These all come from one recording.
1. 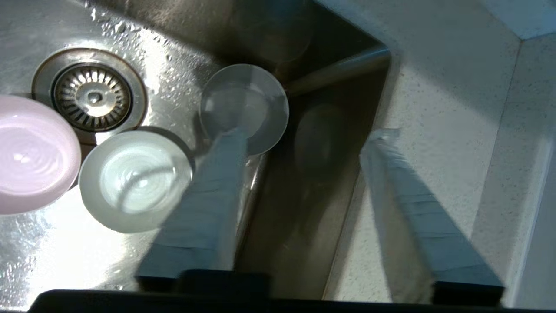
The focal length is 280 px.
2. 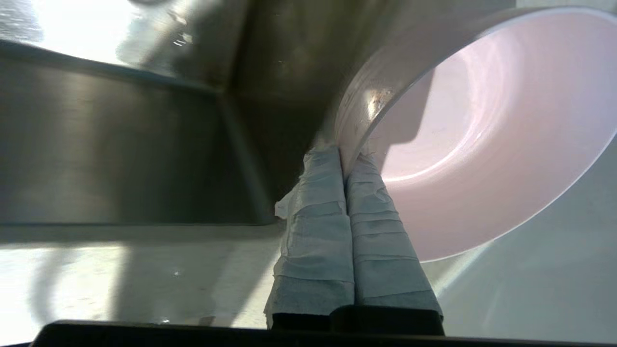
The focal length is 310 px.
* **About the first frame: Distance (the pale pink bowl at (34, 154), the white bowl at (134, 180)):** 10.9 centimetres
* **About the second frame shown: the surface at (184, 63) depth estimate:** 35.6 centimetres
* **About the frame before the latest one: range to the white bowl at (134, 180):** 36.3 centimetres
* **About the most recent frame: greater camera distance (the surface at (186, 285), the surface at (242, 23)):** the surface at (242, 23)
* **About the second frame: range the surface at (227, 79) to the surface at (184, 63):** 5.2 centimetres
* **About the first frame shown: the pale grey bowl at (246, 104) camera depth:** 41.4 centimetres
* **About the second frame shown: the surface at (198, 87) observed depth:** 36.1 centimetres
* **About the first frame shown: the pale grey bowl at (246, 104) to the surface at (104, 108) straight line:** 18.3 centimetres
